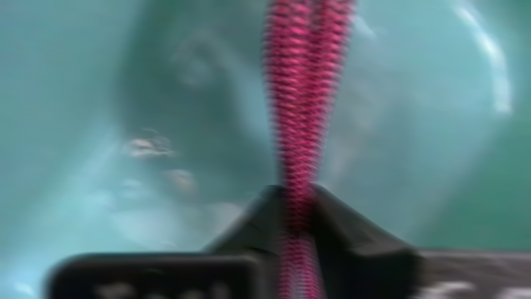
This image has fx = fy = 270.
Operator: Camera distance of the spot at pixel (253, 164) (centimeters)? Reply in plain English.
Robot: About 12.1 cm.
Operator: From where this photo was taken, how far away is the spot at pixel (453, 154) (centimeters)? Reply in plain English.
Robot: Estimated at 13.8 cm.
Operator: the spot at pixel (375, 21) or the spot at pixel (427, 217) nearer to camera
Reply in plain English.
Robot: The spot at pixel (375, 21) is in front.
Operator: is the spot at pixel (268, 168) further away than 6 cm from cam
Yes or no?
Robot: yes
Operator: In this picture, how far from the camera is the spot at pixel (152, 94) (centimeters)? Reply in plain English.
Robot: The spot at pixel (152, 94) sits about 10.8 cm away.
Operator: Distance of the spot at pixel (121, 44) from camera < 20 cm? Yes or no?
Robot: yes
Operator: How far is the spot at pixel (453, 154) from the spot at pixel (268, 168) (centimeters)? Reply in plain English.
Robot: Estimated: 9.7 cm.
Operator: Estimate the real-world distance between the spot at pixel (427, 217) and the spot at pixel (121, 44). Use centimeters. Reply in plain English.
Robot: roughly 16.2 cm
